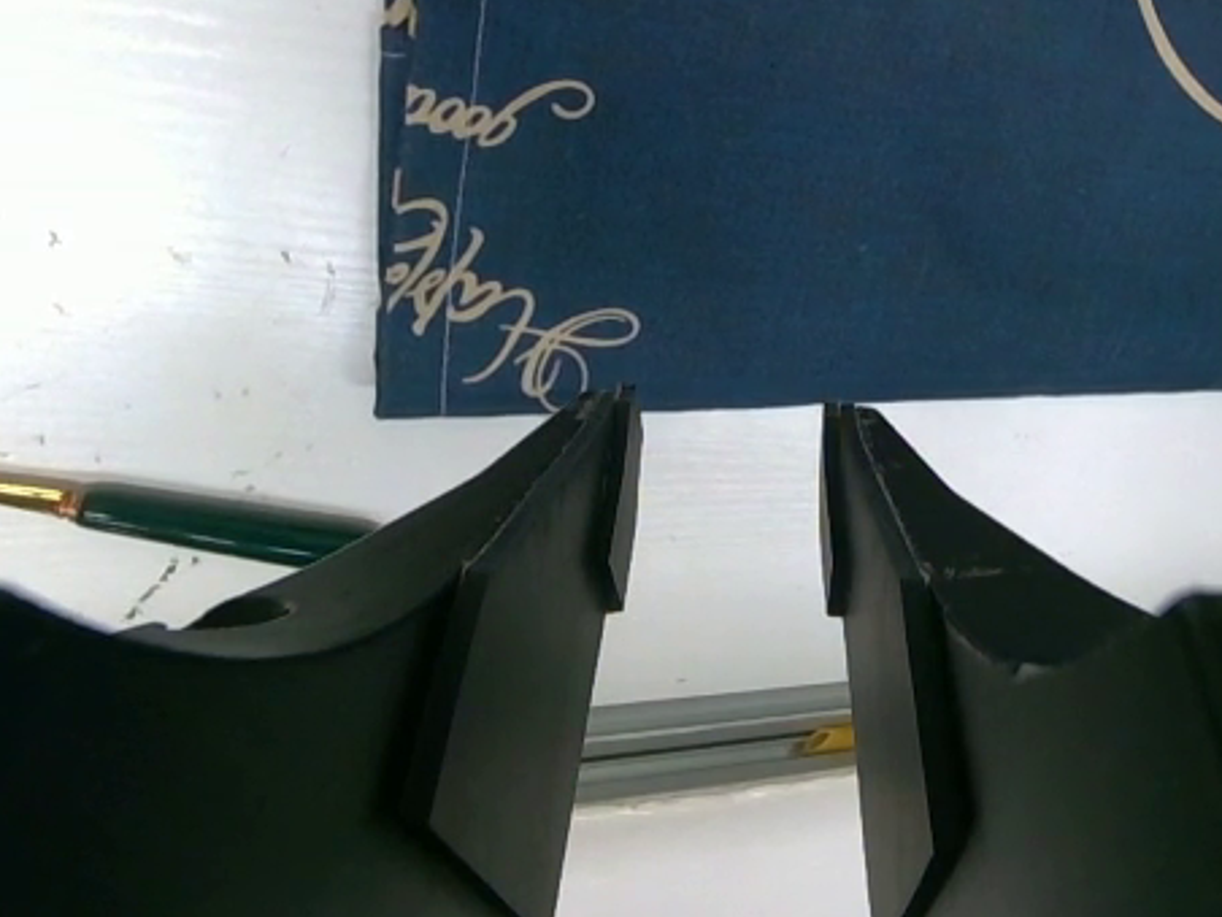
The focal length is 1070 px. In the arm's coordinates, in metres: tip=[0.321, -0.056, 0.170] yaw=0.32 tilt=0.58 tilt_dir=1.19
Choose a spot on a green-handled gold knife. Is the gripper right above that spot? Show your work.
Green-handled gold knife: at (252, 531)
Spot straight below the gripper: (516, 128)
Offset right in the picture ≈ -0.084 m
Offset up in the picture ≈ -0.110 m
Picture right, in the arm's axes = (cos(yaw), sin(yaw)) = (cos(0.32), sin(0.32)) = (0.949, 0.315)
Picture up, in the arm's axes = (-sin(yaw), cos(yaw)) = (-0.315, 0.949)
Move = offset right · picture right + offset up · picture up = -0.084 · (0.949, 0.315) + (-0.110) · (-0.315, 0.949) = (-0.045, -0.131) m
Goal = tip + move = (0.321, -0.056) + (-0.045, -0.131) = (0.276, -0.187) m
Distance to move = √((-0.045)² + (-0.131)²) = 0.139 m
Lined up (within 0.02 m)? 0.139 ≥ 0.02, so no
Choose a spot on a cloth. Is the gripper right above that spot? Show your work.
Cloth: at (917, 22)
Spot straight below the gripper: (516, 128)
Offset right in the picture ≈ 0.118 m
Offset up in the picture ≈ 0.020 m
Picture right, in the arm's axes = (cos(yaw), sin(yaw)) = (cos(0.32), sin(0.32)) = (0.949, 0.315)
Picture up, in the arm's axes = (-sin(yaw), cos(yaw)) = (-0.315, 0.949)
Move = offset right · picture right + offset up · picture up = 0.118 · (0.949, 0.315) + 0.020 · (-0.315, 0.949) = (0.106, 0.056) m
Goal = tip + move = (0.321, -0.056) + (0.106, 0.056) = (0.427, 0.000) m
Distance to move = √(0.106² + 0.056²) = 0.120 m
Lined up (within 0.02 m)? 0.120 ≥ 0.02, so no
